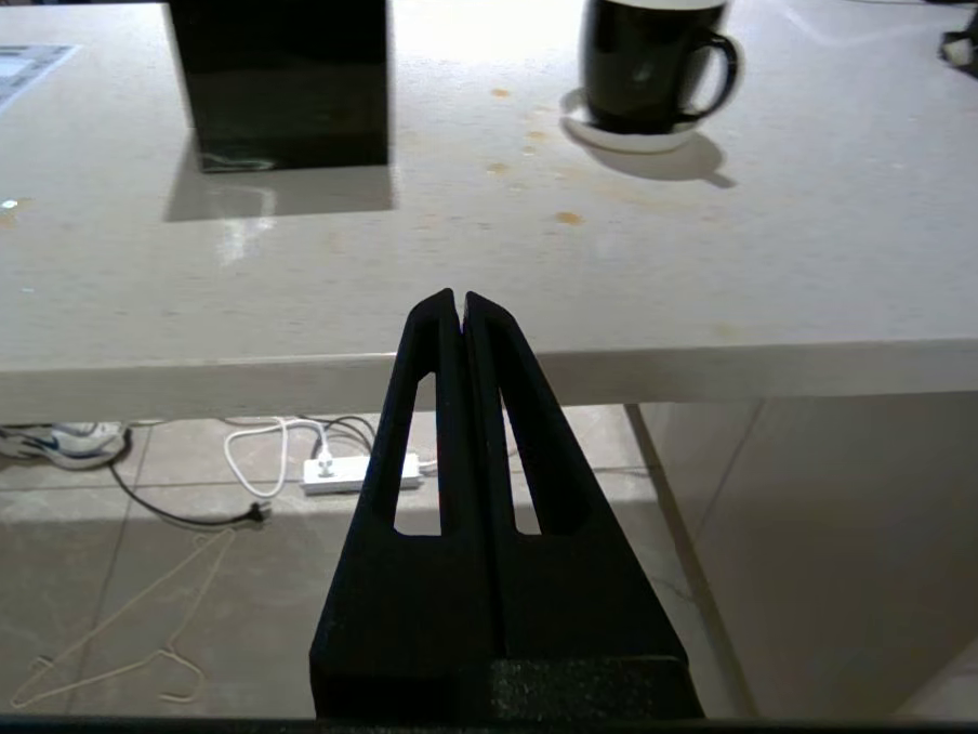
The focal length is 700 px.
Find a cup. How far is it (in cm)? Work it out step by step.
Location: (655, 10)
Edge pixels: (582, 51), (738, 51)
Size in pixels = 738 − 582 = 156 px
Real size ≈ 10.1 cm
Depth = focal length × real size ÷ size in pixels = 700 × 10.1 ÷ 156 = 45.3 cm
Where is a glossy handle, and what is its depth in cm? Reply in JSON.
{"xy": [717, 42], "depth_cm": 44.3}
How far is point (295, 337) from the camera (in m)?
0.359
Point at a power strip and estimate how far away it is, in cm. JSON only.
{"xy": [342, 481], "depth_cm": 134.8}
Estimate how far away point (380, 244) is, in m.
0.423
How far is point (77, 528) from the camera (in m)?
1.313
